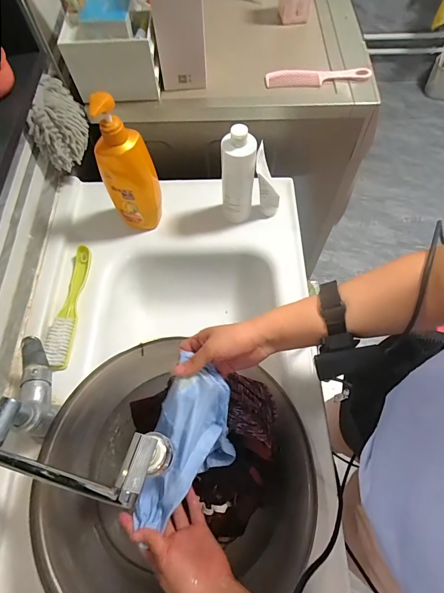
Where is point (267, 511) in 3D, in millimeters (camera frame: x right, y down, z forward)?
(69, 325, 505)

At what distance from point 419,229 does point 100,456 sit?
1.750 m

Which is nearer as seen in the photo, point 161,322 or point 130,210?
point 130,210

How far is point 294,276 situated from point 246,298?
11.5cm

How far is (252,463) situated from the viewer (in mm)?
525

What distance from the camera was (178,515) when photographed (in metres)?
0.457

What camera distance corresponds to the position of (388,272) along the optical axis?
0.367 metres

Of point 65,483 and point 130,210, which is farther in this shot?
point 130,210

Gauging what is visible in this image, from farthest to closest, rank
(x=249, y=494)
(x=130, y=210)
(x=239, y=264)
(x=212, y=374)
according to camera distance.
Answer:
(x=239, y=264) > (x=130, y=210) > (x=249, y=494) > (x=212, y=374)

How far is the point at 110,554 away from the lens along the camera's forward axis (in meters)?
0.480

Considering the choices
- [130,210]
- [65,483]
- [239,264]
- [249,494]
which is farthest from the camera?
[239,264]

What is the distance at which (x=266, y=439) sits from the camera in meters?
0.517

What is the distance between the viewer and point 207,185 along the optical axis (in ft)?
2.399

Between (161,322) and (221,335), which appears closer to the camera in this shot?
(221,335)

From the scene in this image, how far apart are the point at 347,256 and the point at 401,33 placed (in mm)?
1074

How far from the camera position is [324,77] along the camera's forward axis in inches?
26.93

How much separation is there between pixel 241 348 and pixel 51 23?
2.600ft

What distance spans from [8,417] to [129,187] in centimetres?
39.2

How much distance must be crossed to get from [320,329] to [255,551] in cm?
33.6

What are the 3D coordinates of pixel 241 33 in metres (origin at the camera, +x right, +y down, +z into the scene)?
(0.049, -0.656, 0.834)

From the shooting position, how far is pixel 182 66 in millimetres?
654

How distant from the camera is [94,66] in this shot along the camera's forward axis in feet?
2.044

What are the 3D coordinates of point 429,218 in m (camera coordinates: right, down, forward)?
(1.058, -0.400, 1.705)
